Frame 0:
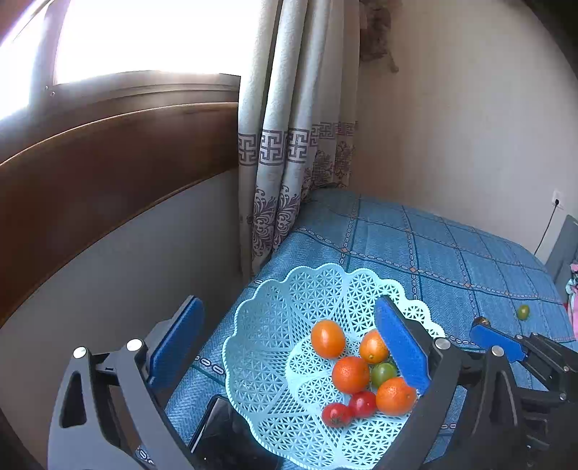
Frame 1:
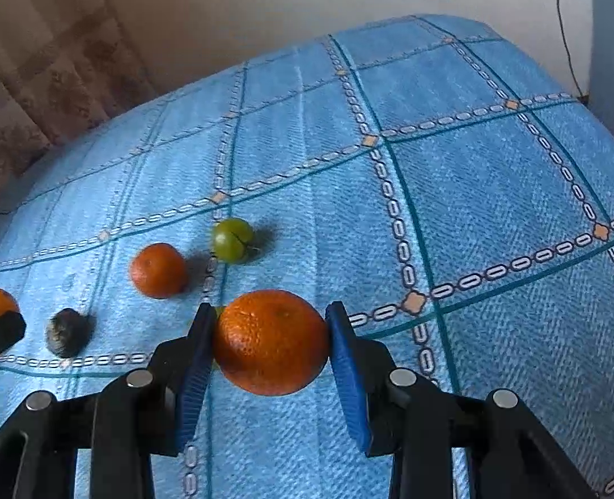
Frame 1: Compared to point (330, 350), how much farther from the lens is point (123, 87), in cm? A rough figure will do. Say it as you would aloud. Eighty-two centimetres
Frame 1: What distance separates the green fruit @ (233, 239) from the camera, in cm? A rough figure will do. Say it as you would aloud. Twenty-one centimetres
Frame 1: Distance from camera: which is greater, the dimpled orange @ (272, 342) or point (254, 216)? Point (254, 216)
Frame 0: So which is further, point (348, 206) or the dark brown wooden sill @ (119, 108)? Point (348, 206)
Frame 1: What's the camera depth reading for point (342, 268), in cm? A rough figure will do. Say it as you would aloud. Twenty centimetres
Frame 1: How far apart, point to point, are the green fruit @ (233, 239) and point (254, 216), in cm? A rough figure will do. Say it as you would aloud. Four centimetres
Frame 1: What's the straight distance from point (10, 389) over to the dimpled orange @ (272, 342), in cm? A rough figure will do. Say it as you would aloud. Twenty-eight centimetres
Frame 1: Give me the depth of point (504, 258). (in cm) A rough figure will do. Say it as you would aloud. Seventeen centimetres
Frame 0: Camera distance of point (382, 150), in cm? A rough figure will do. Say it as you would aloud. One hundred three centimetres
